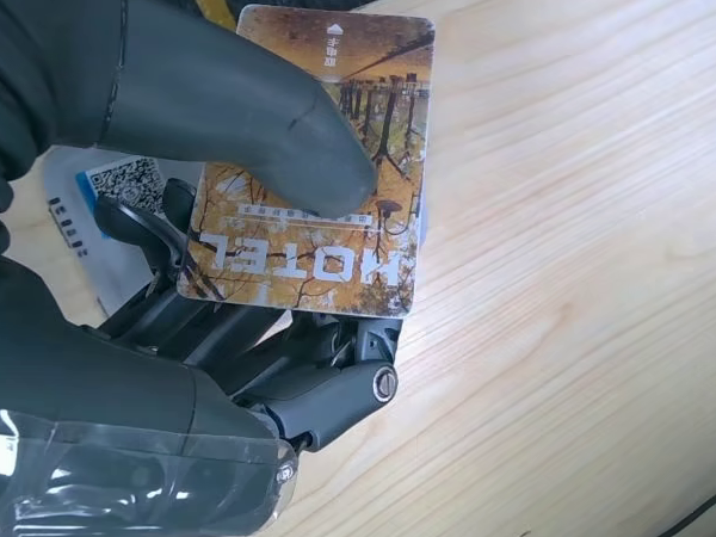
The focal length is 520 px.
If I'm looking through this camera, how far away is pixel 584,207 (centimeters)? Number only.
27.7
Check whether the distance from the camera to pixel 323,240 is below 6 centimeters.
no
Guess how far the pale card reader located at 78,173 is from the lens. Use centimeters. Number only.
16.3
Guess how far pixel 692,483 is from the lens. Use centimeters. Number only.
33.6
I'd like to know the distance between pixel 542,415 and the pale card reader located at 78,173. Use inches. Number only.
10.0
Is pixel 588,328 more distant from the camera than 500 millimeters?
no
